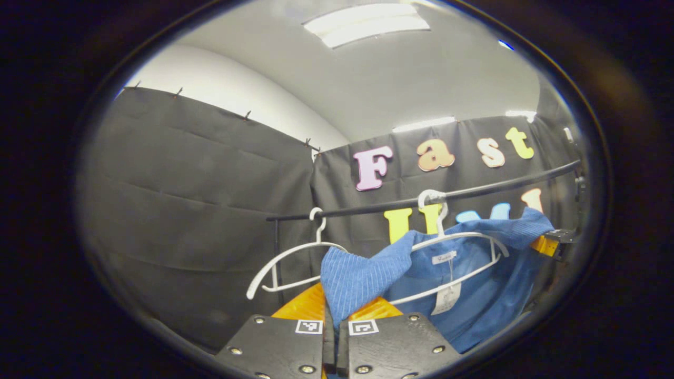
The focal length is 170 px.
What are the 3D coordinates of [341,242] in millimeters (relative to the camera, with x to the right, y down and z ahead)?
(26, 347, 980)

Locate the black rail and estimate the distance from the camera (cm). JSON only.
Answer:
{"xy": [474, 192], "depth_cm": 21.8}

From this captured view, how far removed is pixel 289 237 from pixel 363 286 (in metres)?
0.98

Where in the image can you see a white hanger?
(458, 252)

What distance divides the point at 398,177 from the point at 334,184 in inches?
18.18

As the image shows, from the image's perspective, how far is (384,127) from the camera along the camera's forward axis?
107.03 inches

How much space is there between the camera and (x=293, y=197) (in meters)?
1.14

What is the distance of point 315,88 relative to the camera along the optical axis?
2016mm

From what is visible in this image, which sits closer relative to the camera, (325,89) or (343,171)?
(343,171)

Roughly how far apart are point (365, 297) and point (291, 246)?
0.99 metres

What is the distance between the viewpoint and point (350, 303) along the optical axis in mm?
85

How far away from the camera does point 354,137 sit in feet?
10.20

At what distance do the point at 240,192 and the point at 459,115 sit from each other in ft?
10.40

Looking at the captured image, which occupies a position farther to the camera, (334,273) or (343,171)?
(343,171)

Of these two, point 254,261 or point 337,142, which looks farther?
point 337,142

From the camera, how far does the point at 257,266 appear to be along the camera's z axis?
0.77 metres

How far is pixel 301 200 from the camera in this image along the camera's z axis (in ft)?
3.89

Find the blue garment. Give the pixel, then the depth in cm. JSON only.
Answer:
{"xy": [358, 276], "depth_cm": 11.5}

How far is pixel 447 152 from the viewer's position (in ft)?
2.85

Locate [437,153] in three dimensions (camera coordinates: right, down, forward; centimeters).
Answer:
(64.3, -28.0, 91.2)
